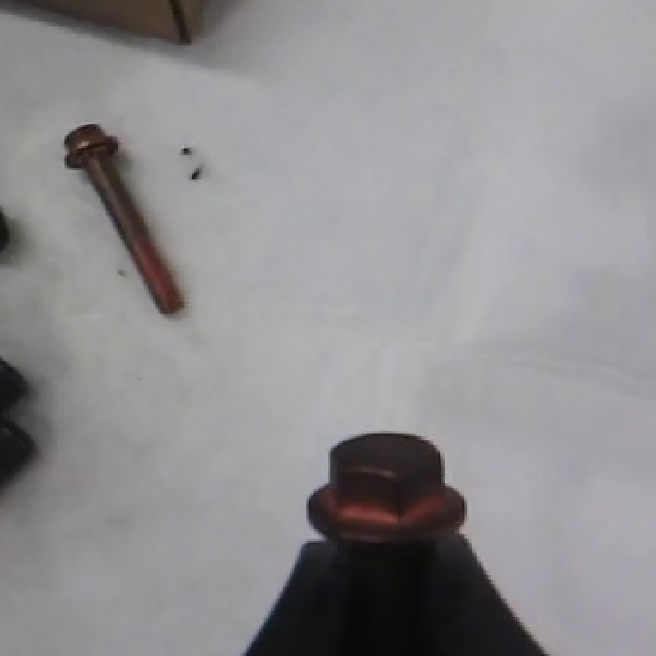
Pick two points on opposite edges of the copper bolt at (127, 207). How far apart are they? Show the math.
Real span: about 6.4 cm
Edge pixels: (77, 129), (180, 290)
Apparent span = sqrt((180 - 77)^2 + (290 - 129)^2) = 191 px
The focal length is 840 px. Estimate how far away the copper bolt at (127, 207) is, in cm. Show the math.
Distance from the camera = focal length * real span / apparent span = 840 * 6.4 / 191 = 28.1 cm
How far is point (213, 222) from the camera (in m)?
0.300
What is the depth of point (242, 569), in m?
0.290
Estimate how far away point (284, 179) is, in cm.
30.3
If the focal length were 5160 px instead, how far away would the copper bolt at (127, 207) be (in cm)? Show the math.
Distance from the camera = focal length * real span / apparent span = 5160 * 6.4 / 191 = 172.9 cm
